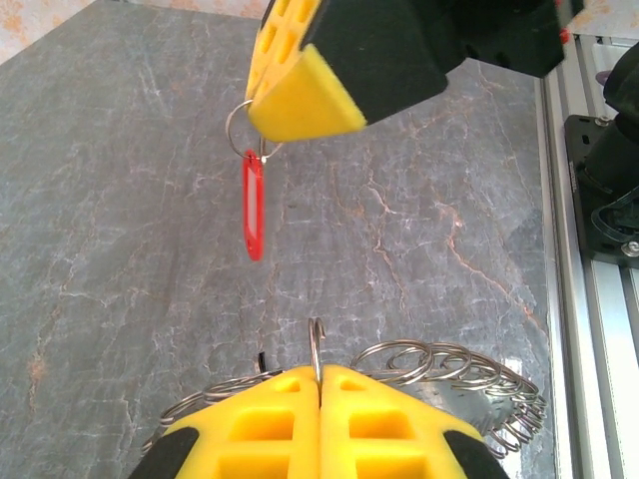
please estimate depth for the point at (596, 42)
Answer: 55.1 centimetres
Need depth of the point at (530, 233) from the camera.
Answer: 35.3 centimetres
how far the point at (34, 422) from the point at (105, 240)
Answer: 15.3 centimetres
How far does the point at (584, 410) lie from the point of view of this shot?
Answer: 26.4 centimetres
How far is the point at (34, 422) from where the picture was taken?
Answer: 26.3 centimetres
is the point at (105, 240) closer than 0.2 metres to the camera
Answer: No
